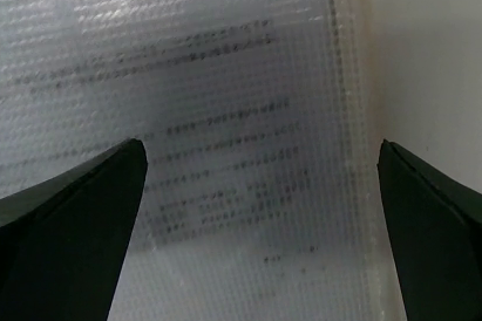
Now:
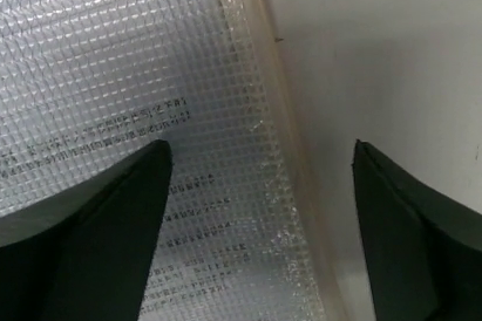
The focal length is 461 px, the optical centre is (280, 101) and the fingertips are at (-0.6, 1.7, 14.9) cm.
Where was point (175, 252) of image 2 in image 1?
[239, 175]
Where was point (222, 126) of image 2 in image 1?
[303, 49]
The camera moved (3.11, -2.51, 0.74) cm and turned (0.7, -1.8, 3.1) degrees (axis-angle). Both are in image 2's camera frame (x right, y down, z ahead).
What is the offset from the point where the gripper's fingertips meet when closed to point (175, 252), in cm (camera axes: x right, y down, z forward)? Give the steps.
Same point in image 1: (239, 175)
Lens distortion: small
Corrected for the turn = (239, 175) rotated by (-0.7, 1.8, -3.1) degrees = (258, 182)
Disparity in x = 258 - 175 = 83 px
Pixels from centre = 258 - 280 = -22 px
Depth = (focal length * move right - pixels from centre * move ahead) / disparity = (461 * 3.11 - (-22) * 0.74) / 83 = (1433.71 - (-16.28)) / 83 = 1449.99 / 83 = 17.5 cm
Right of the camera = (x - centre x) * depth / focal length = (175 - 280) * 17.5 / 461 = -4.0 cm
Down from the camera = (y - centre y) * depth / focal length = (252 - 101) * 17.5 / 461 = 5.7 cm
Offset = (right, down, depth) - fingertips = (-4.0, 5.7, 17.5) - (-0.6, 1.7, 14.9) = (-3.4, 4.0, 2.6) cm
Between the fingers? no
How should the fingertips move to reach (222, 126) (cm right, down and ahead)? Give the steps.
Same point in image 1: (303, 49)
Lens distortion: small
Corrected for the turn = (303, 49) rotated by (-0.7, 1.8, -3.1) degrees = (315, 53)
Disparity in x = 315 - 222 = 93 px
Pixels from centre = 315 - 280 = 35 px
Depth = (focal length * move right - pixels from centre * move ahead) / disparity = (461 * 3.11 - 35 * 0.74) / 93 = (1433.71 - 25.9) / 93 = 1407.81 / 93 = 15.1 cm
Right of the camera = (x - centre x) * depth / focal length = (222 - 280) * 15.1 / 461 = -1.9 cm
Down from the camera = (y - centre y) * depth / focal length = (126 - 101) * 15.1 / 461 = 0.8 cm
Offset = (right, down, depth) - fingertips = (-1.9, 0.8, 15.1) - (-0.6, 1.7, 14.9) = (-1.3, -0.9, 0.2) cm
Between the fingers? maybe
